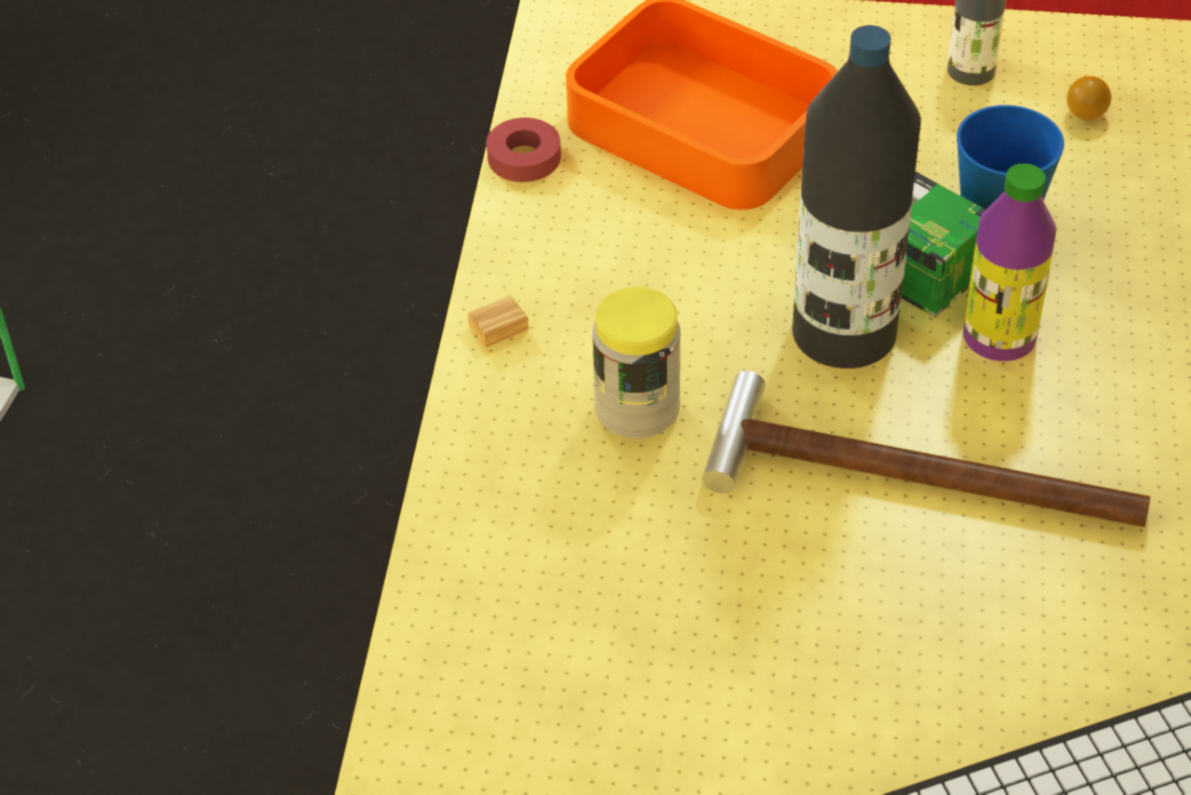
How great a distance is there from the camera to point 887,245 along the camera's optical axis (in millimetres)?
1771

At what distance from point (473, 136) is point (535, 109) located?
3.980 ft

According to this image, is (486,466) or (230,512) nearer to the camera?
(486,466)

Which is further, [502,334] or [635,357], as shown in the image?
[502,334]

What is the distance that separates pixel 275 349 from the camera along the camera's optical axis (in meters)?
3.014

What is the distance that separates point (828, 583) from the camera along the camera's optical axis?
1.717 meters

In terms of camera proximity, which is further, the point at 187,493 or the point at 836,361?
the point at 187,493

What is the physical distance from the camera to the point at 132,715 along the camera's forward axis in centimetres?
262.2

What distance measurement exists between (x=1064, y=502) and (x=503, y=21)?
75.65 inches

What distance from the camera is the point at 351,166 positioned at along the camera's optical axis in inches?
128.28

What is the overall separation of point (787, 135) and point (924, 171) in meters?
0.137

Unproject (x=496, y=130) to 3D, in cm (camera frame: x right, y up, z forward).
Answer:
(-9.0, 24.2, 204.7)

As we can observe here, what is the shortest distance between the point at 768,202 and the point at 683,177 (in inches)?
3.10

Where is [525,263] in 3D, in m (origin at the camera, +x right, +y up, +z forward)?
(-0.061, 0.116, 1.958)

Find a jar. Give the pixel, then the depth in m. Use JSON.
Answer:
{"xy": [636, 362], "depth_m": 1.748}

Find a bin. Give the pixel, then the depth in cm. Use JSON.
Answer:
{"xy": [697, 101], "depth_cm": 209.5}

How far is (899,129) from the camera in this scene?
1696 millimetres

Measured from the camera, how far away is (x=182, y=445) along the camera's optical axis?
2.902 meters

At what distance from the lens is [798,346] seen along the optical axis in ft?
6.178
